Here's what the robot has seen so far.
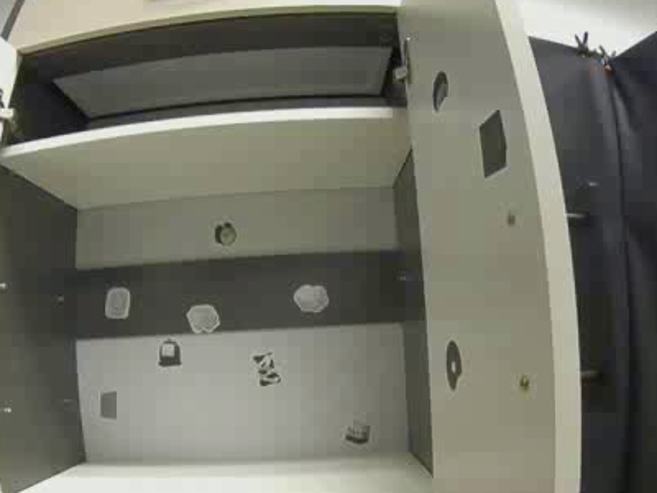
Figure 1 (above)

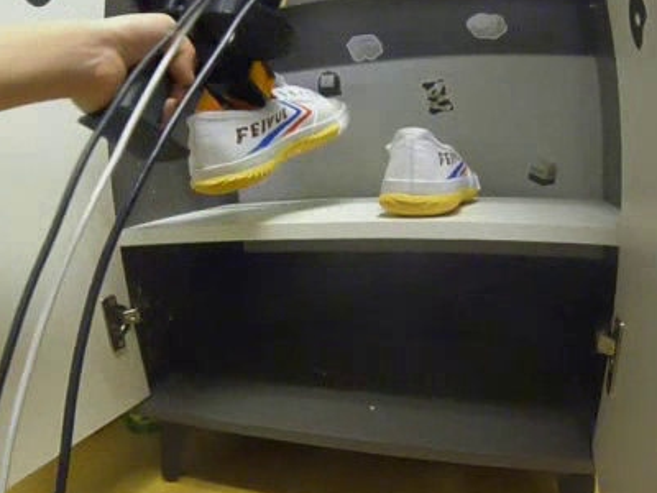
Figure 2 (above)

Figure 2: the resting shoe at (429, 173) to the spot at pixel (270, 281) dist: 45 centimetres
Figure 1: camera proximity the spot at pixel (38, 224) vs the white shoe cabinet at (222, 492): The white shoe cabinet at (222, 492)
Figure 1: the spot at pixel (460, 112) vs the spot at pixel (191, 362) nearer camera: The spot at pixel (460, 112)
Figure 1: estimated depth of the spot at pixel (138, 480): 55 centimetres
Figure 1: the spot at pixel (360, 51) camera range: 68 centimetres
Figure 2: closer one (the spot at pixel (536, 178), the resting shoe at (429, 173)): The resting shoe at (429, 173)
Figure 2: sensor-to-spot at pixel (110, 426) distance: 69 centimetres
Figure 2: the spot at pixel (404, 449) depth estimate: 40 centimetres
